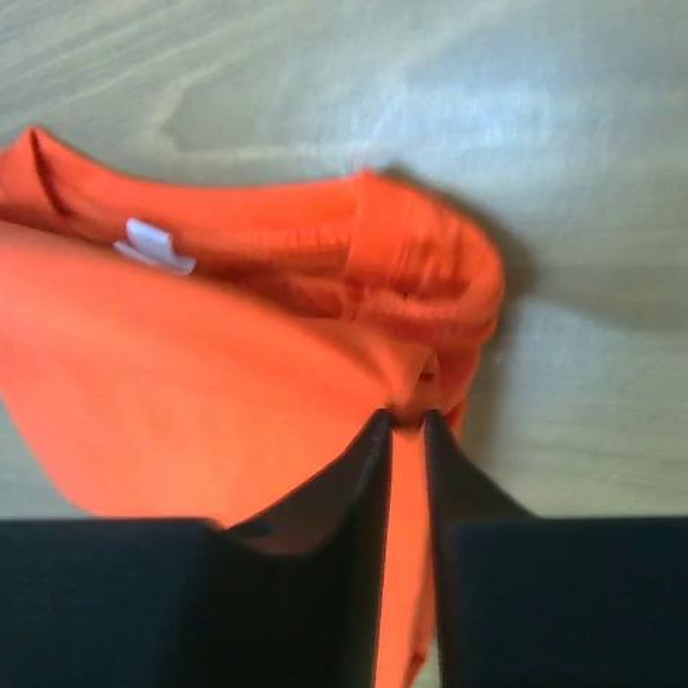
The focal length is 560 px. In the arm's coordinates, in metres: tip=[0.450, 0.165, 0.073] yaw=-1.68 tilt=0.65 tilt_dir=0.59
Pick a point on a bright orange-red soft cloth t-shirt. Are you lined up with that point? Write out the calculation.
Bright orange-red soft cloth t-shirt: at (162, 393)
Going straight down, the gripper lands at: (439, 389)
Gap right in the picture ≈ -0.149 m
Gap up in the picture ≈ -0.043 m
Picture right, in the arm's axes = (cos(yaw), sin(yaw)) = (cos(-1.68), sin(-1.68)) = (-0.109, -0.994)
Picture up, in the arm's axes = (-sin(yaw), cos(yaw)) = (0.994, -0.109)
Move = gap right × picture right + gap up × picture up = -0.149 × (-0.109, -0.994) + (-0.043) × (0.994, -0.109) = (-0.027, 0.153) m
Goal = tip + move = (0.450, 0.165) + (-0.027, 0.153) = (0.423, 0.318) m
Length of the move = √((-0.027)² + 0.153²) = 0.155 m
Lined up (within 0.02 m)? 0.155 ≥ 0.02, so no
